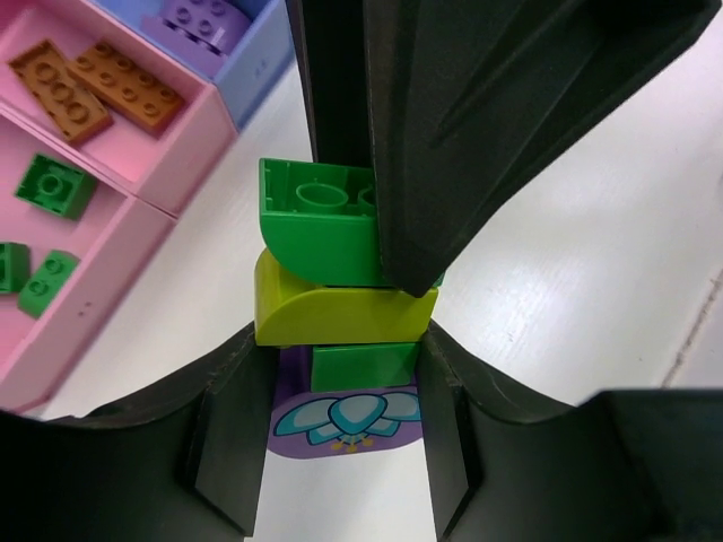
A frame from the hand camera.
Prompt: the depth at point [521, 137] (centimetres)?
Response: ~8.5cm

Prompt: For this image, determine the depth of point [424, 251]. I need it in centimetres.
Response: ~9.6cm

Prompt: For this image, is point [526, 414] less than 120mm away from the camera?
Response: yes

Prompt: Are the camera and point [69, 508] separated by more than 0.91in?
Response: yes

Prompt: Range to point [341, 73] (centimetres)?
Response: ~11.4cm

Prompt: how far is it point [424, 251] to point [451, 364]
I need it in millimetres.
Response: ~26mm

